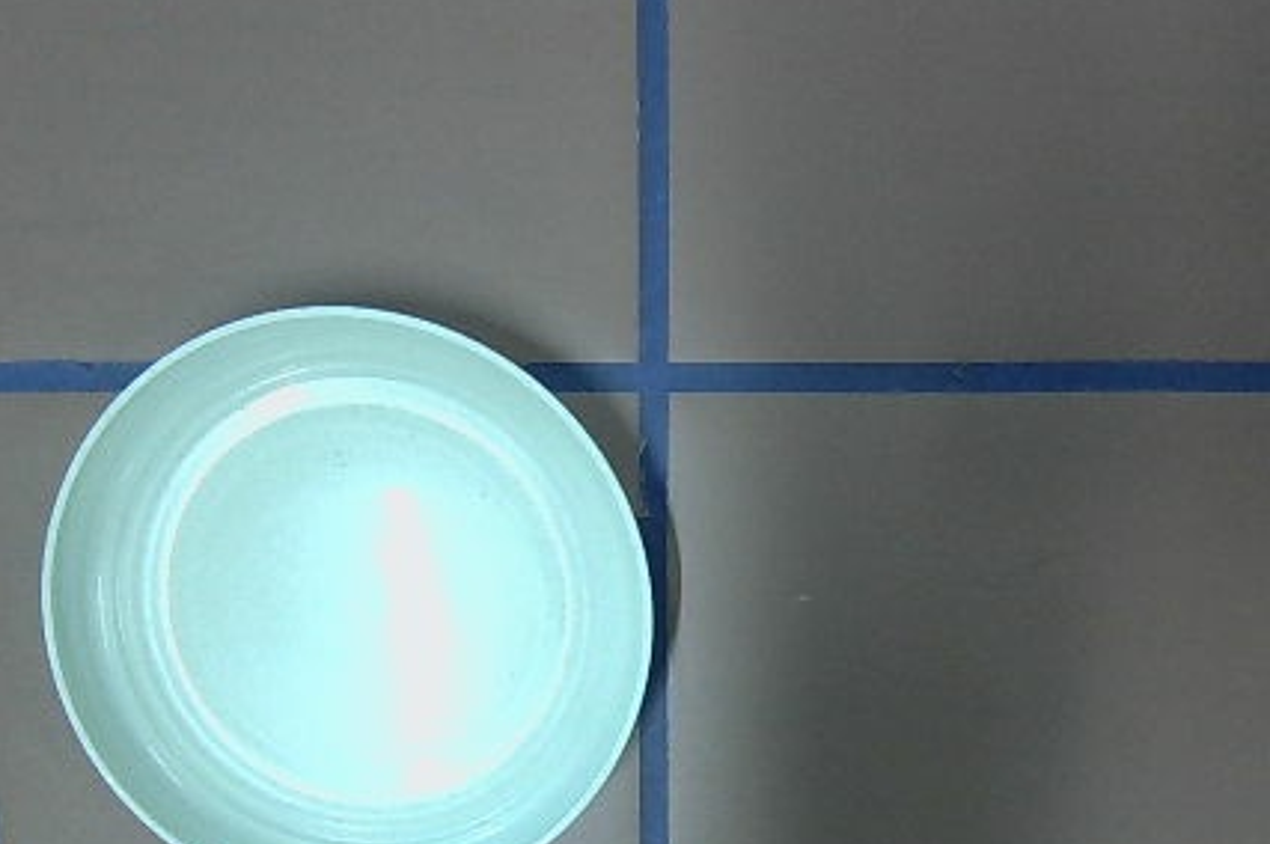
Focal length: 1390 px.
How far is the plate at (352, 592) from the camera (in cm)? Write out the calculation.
Real size ≈ 19.8 cm
Opposite edges: (43, 604), (649, 604)
Size in pixels = 649 − 43 = 606 px
Depth = focal length × real size ÷ size in pixels = 1390 × 19.8 ÷ 606 = 45.4 cm
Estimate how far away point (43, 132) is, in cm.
44.7
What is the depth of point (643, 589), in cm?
45.1
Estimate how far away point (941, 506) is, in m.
0.462
